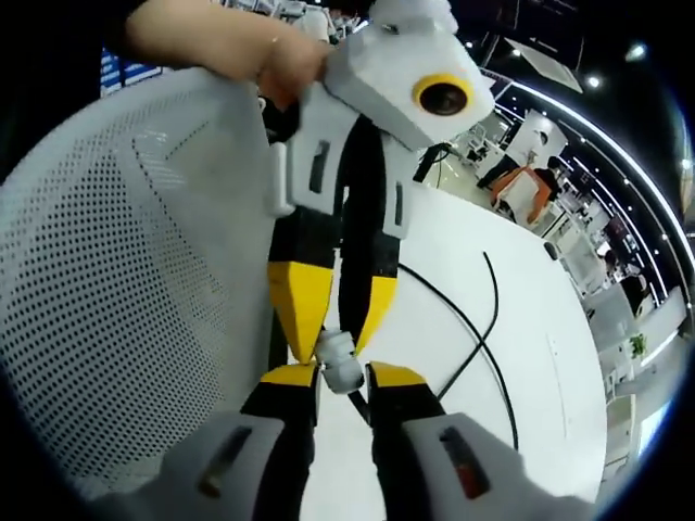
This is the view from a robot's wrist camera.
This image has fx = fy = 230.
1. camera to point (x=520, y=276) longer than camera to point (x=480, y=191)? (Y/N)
N
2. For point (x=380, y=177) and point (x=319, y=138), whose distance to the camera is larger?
Point (x=380, y=177)
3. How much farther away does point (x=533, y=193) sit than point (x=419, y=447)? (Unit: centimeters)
197.2 cm
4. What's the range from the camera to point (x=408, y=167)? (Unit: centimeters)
12.2 cm
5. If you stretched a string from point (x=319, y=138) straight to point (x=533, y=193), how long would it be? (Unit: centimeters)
309.7 cm
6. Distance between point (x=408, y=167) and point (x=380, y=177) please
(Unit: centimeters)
2.3 cm
